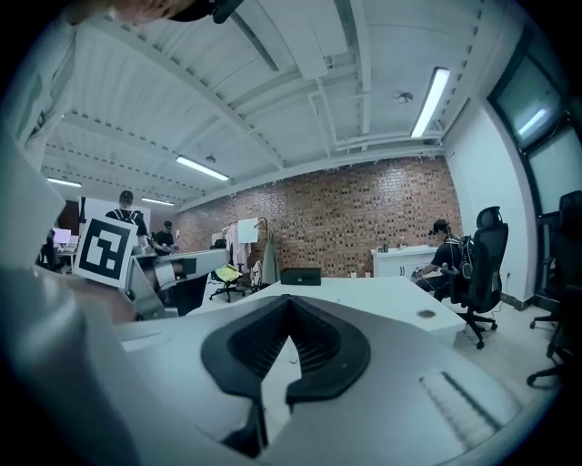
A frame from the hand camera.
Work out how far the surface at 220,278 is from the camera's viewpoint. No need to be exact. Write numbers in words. seven feet
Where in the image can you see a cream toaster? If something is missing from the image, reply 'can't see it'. can't see it
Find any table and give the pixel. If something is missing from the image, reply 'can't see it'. 364,292
